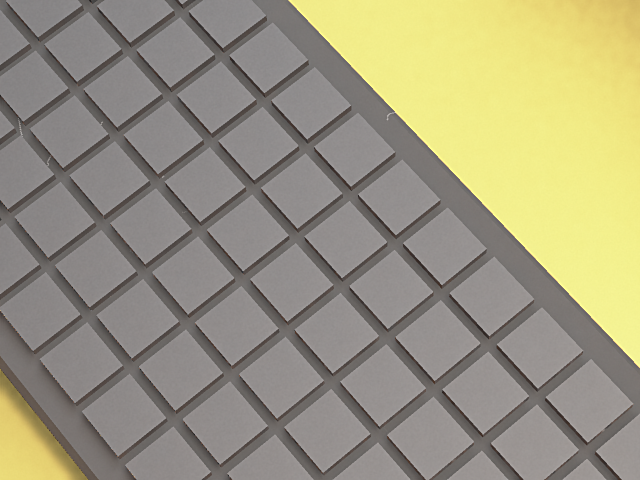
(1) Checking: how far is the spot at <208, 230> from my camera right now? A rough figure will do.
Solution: 19in.
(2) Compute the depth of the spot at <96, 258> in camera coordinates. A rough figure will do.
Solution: 19in, roughly.
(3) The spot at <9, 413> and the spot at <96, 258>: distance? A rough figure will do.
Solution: I'd say 2in.
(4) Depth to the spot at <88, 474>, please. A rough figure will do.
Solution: Close to 18in.
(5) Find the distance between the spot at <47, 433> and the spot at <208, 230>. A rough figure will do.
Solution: It comes to 3in.
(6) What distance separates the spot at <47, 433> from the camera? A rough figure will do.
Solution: It's about 19in away.
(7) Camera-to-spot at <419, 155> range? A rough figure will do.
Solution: 19in from the camera.
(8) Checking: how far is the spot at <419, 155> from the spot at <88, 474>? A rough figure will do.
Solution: Around 5in.
